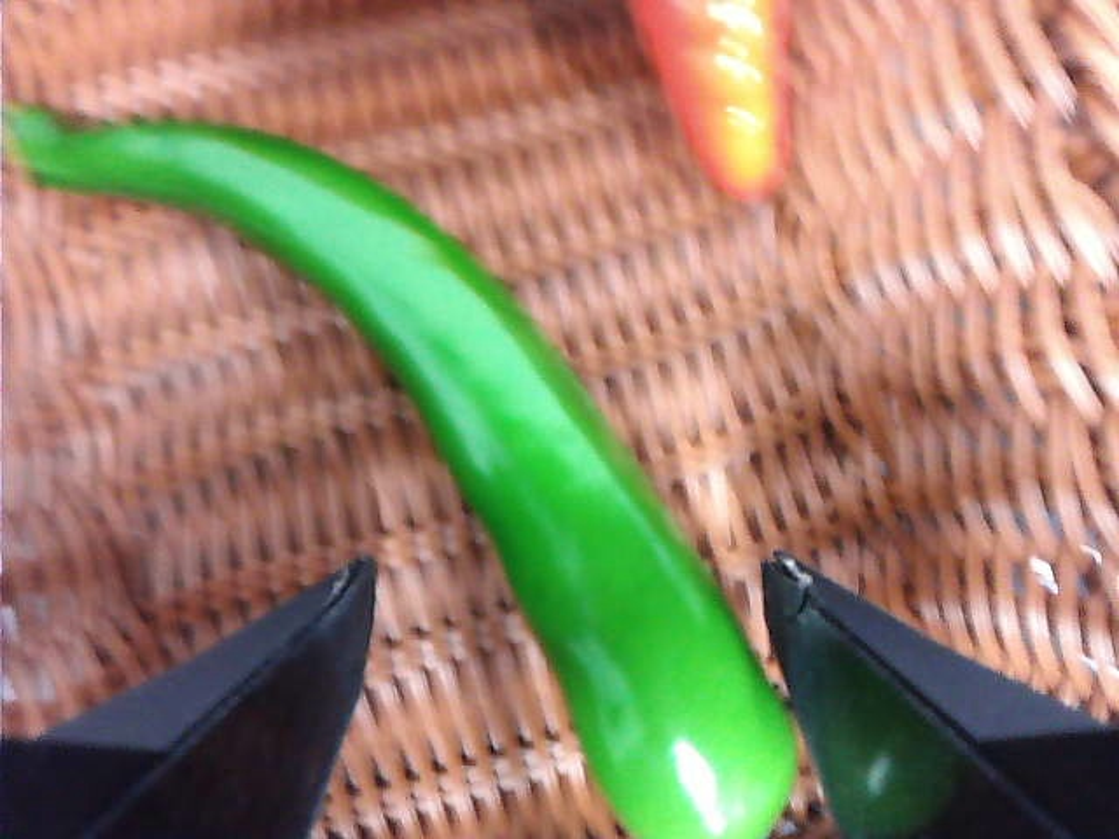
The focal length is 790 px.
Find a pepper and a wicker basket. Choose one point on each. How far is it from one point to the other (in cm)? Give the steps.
Pepper: at (527, 439), depth ≈ 11.6 cm
Wicker basket: at (910, 350), depth ≈ 13.0 cm
Gap across the image ≈ 6.3 cm
Depth gap = 13.0 − 11.6 = 1.4 cm
Total distance = √(gap across the image² + depth gap²) = √(6.3² + 1.4²) = 6.5 cm
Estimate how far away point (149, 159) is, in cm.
12.9
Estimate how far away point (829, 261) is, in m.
0.140
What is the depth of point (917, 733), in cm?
6.4
